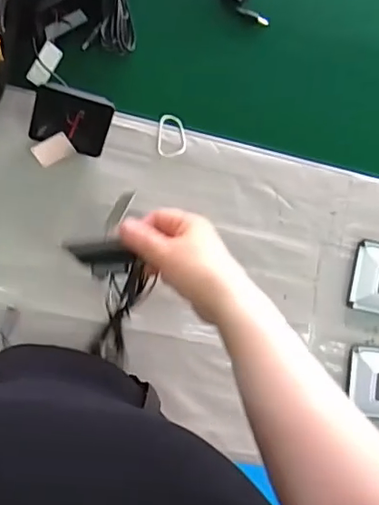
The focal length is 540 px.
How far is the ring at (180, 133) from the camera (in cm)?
57.9
